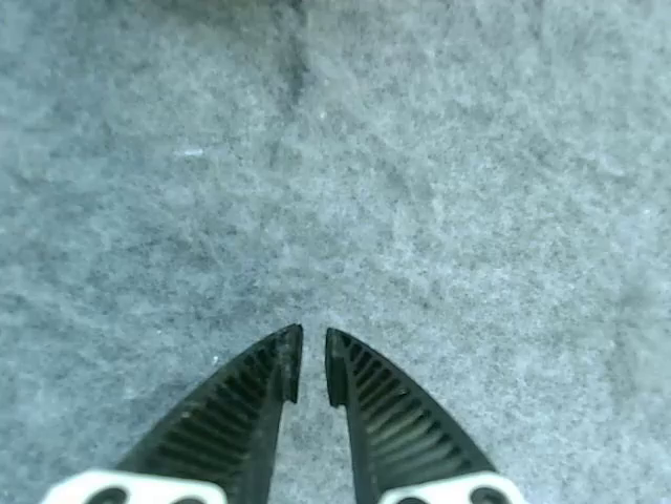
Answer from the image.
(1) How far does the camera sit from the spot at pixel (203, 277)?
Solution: 12.6 centimeters
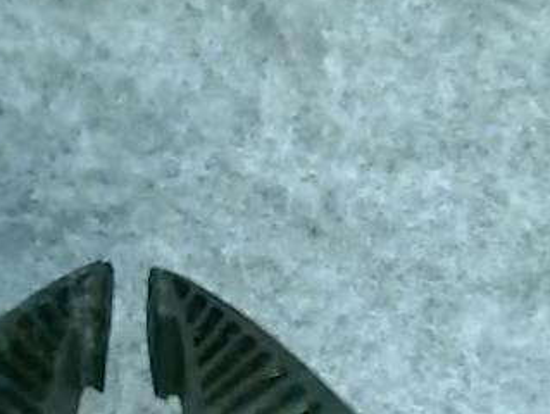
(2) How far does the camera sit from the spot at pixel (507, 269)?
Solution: 14.8 centimeters
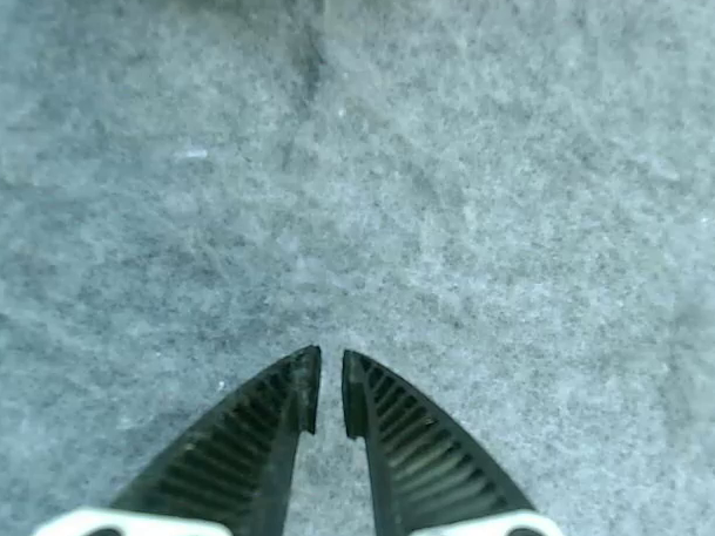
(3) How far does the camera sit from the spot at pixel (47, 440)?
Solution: 11.9 centimeters
